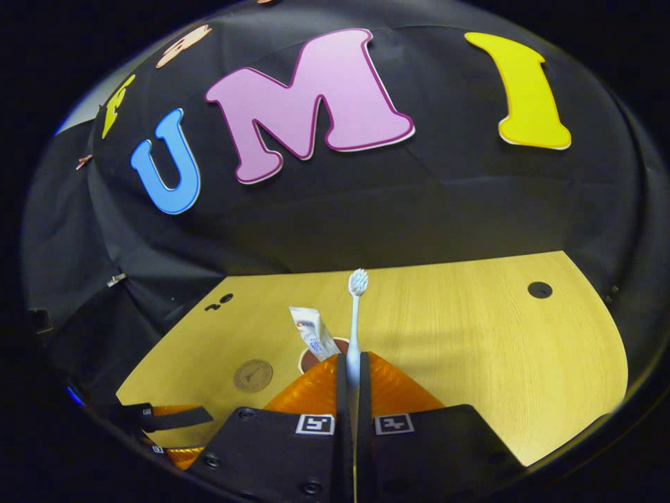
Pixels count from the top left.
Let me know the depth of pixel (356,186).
15.5 inches
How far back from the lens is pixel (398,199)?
15.2 inches
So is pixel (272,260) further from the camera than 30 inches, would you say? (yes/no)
no
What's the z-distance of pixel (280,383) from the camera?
12.2 inches
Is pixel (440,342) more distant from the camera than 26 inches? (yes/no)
no
